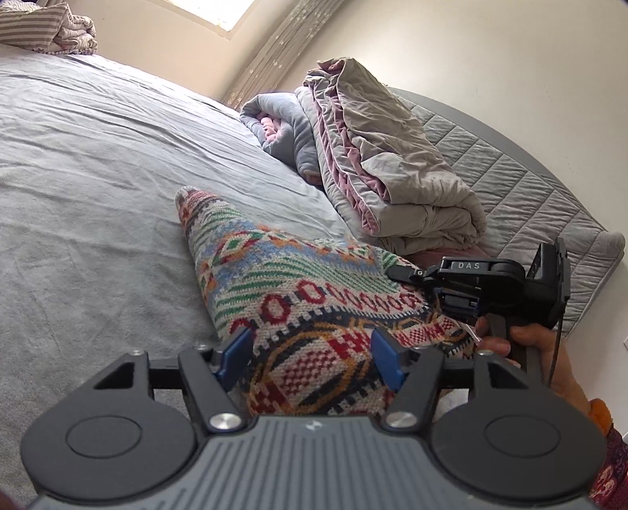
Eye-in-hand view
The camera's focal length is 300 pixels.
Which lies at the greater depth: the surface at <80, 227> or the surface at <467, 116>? the surface at <467, 116>
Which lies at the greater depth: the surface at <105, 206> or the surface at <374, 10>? the surface at <374, 10>
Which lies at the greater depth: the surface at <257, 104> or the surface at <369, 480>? the surface at <257, 104>
